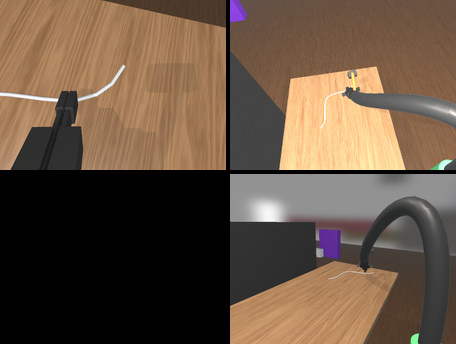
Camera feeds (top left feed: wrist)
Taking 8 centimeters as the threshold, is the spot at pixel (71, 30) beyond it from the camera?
Yes
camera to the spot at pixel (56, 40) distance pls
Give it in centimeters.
18.1 centimeters
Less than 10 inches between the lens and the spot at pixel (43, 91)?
Yes
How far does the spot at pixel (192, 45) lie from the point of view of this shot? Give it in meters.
0.198 meters
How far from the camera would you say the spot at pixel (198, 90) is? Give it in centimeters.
17.8 centimeters
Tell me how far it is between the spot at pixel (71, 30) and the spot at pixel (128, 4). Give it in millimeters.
963 millimeters
